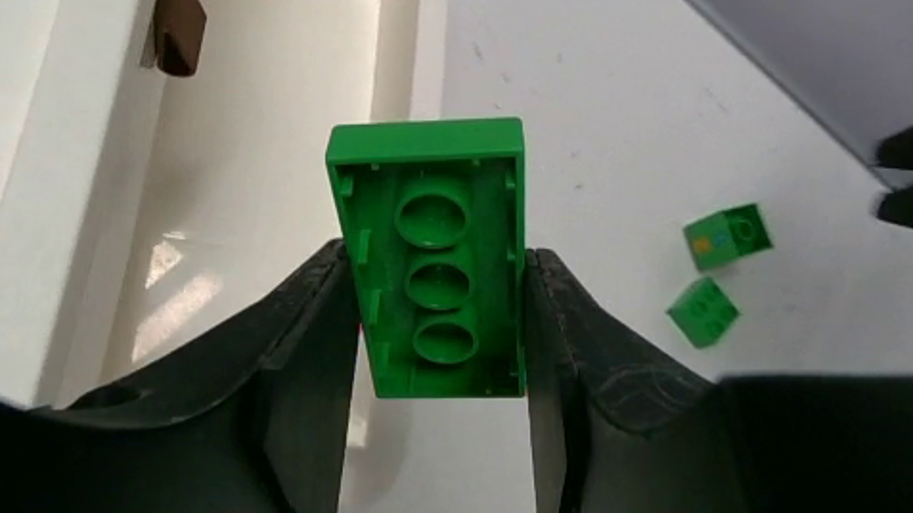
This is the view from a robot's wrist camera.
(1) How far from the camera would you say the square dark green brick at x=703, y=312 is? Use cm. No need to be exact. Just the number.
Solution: 46
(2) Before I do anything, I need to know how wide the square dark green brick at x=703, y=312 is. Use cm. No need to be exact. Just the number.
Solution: 4
